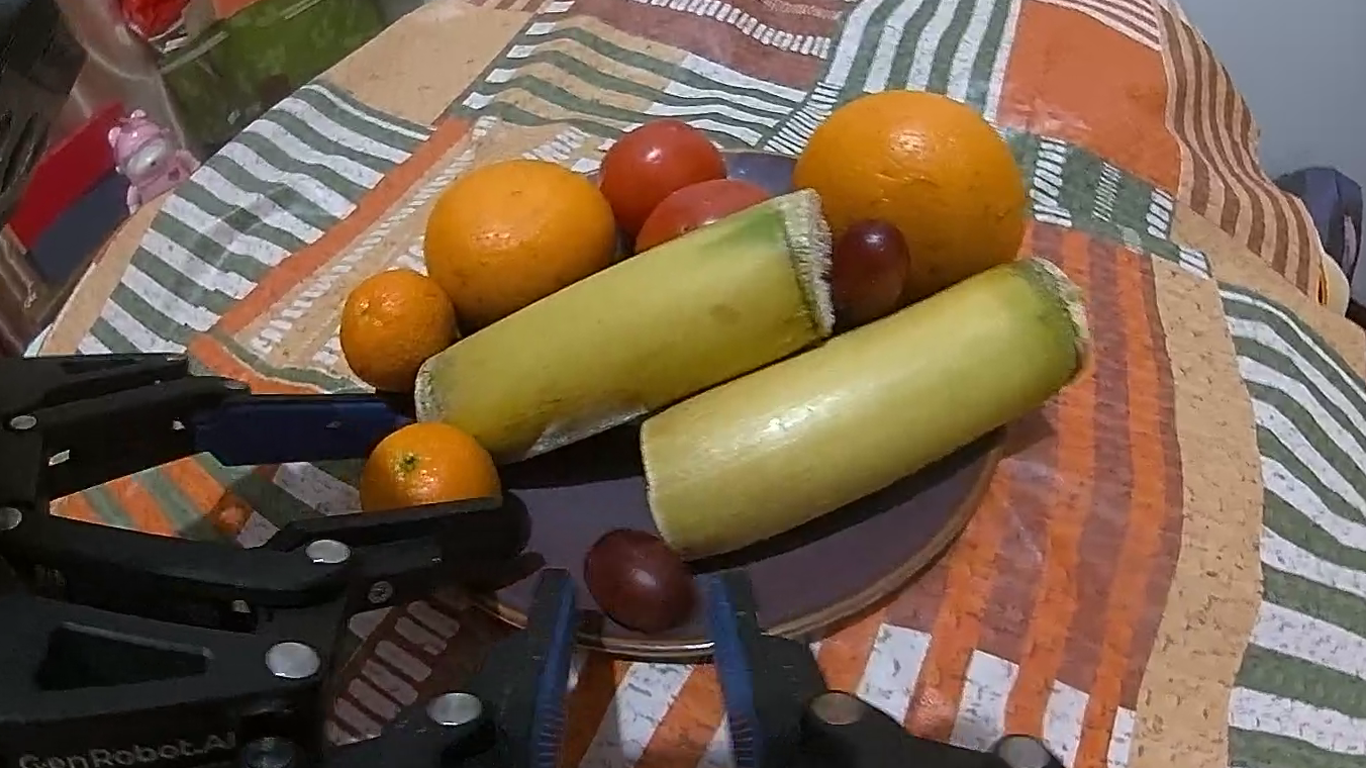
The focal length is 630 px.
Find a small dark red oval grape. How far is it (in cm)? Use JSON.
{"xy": [636, 575], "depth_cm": 13.0}
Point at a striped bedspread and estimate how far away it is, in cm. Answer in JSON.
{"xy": [1169, 530], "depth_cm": 12.1}
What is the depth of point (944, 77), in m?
0.281
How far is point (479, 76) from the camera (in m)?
0.341
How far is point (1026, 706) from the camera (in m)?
0.113
